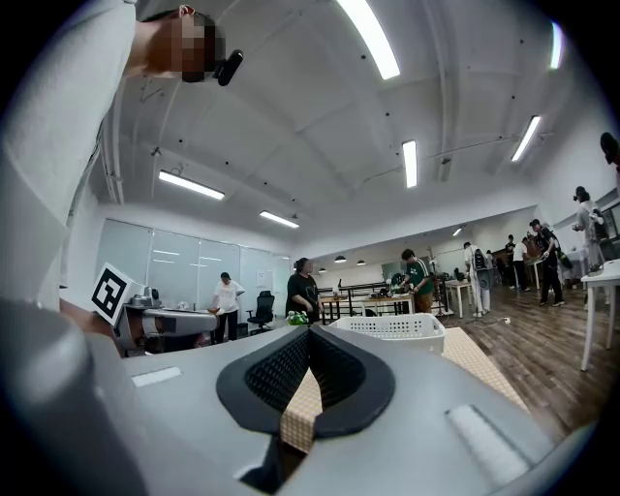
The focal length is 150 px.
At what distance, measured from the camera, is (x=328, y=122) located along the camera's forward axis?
201.1 centimetres

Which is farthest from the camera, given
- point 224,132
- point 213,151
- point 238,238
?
point 238,238

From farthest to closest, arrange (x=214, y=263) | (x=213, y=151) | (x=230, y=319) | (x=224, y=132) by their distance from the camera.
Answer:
(x=214, y=263) > (x=230, y=319) > (x=213, y=151) > (x=224, y=132)

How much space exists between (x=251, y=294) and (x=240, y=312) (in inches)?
21.88

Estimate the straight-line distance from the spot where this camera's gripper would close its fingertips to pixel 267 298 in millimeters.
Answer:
3958

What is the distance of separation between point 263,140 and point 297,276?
98.32 inches

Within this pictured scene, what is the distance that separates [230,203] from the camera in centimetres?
375.6

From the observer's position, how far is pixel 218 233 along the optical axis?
11.052ft

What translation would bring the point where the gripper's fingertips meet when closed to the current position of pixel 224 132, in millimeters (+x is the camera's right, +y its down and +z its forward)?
(-1507, -2123, 1803)

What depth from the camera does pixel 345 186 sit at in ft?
12.20

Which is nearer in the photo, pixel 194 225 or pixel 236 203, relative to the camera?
pixel 194 225

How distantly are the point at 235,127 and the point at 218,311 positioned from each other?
3247 millimetres

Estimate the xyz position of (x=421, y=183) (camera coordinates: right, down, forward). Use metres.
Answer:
(2.972, -1.810, 3.177)

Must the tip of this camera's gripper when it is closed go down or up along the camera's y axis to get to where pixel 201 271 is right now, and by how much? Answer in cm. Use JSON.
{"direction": "down", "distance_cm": 41.7}

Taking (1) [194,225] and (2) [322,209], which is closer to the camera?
(1) [194,225]

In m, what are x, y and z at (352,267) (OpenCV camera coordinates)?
(1.988, 0.829, 6.930)

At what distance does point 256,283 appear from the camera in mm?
3983

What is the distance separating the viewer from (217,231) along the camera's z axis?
3363 millimetres

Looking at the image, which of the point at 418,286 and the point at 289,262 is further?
the point at 289,262

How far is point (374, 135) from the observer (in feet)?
7.17

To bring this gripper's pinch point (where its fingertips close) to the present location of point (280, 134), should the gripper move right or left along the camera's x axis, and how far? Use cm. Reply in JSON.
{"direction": "left", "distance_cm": 54.1}

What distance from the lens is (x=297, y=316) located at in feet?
3.36

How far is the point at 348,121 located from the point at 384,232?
277.6 cm

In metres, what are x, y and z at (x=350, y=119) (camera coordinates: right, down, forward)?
(0.657, -2.214, 1.934)

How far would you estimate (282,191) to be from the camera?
3766 millimetres

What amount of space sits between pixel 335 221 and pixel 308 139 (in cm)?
270.4

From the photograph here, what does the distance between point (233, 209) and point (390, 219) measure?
4394mm
